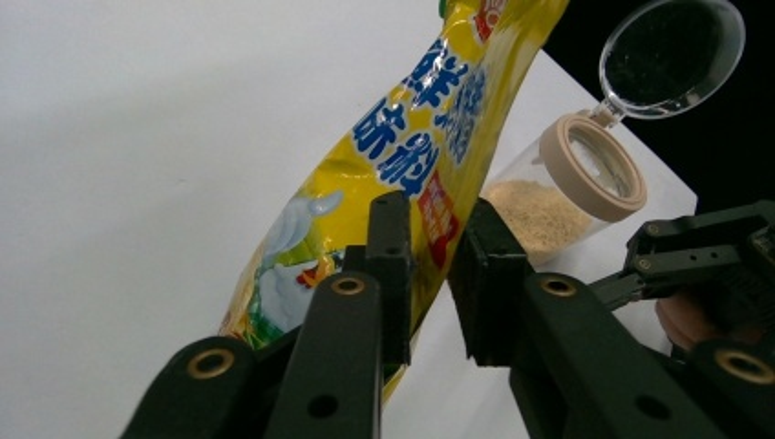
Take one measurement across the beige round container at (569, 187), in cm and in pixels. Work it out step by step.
Real span ≈ 7.1 cm
Opposite edges: (534, 145), (596, 231)
Span in pixels = √((596 - 534)² + (231 - 145)²) = 106 px
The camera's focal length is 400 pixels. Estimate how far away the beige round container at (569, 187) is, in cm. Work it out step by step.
Distance from the camera = focal length · real span / span in pixels = 400 · 7.1 / 106 = 26.8 cm
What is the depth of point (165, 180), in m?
0.22
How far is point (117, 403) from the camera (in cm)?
16.3
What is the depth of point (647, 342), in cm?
33.2
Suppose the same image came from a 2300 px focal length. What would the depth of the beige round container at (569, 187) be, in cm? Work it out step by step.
Distance from the camera = focal length · real span / span in pixels = 2300 · 7.1 / 106 = 154.1 cm
